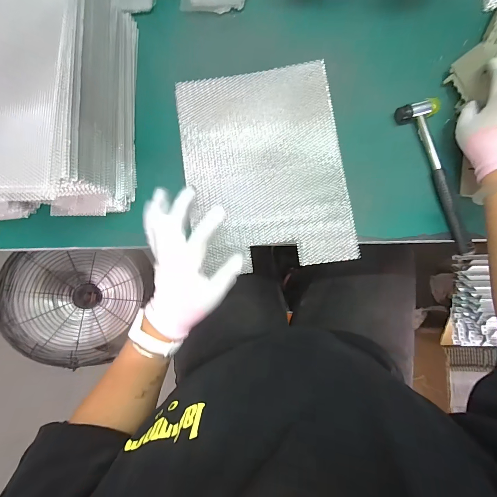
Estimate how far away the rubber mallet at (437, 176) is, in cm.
43.4
